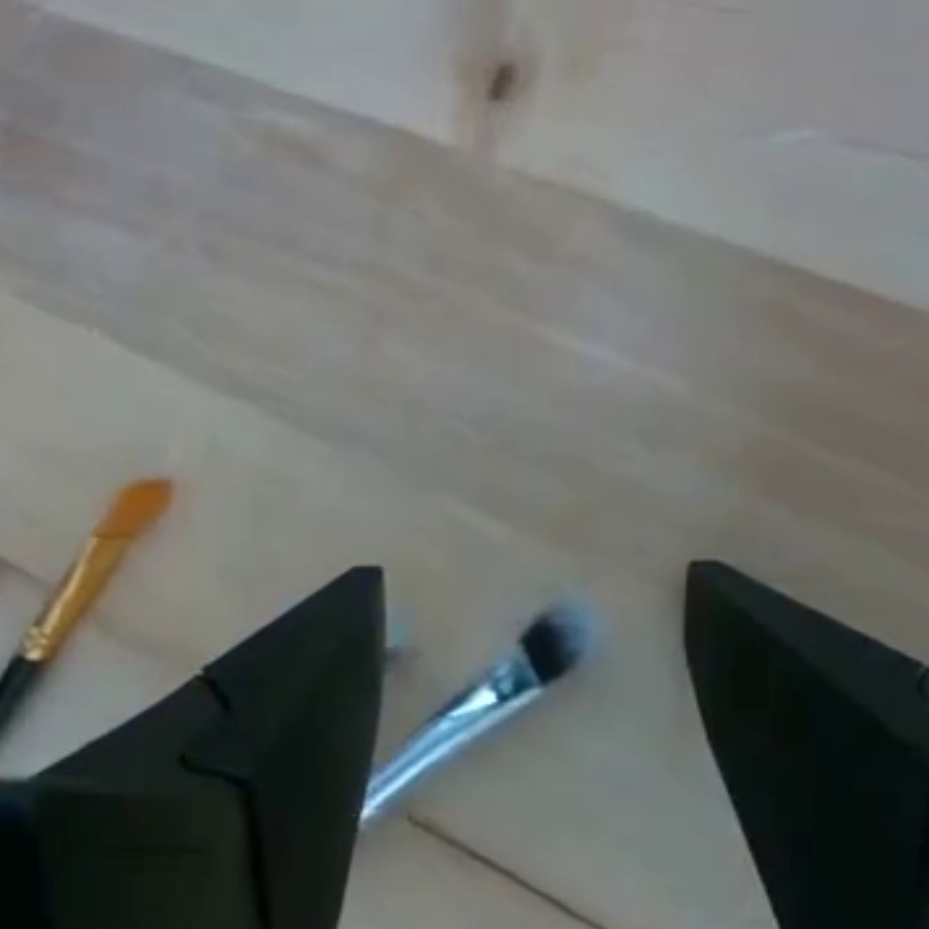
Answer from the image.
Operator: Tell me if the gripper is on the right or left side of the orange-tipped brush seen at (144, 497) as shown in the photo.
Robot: right
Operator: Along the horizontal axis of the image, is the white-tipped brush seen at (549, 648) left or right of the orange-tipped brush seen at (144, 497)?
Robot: right
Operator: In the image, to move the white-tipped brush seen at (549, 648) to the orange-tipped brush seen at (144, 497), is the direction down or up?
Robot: up
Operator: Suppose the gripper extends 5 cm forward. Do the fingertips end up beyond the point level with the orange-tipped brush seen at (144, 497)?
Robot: yes
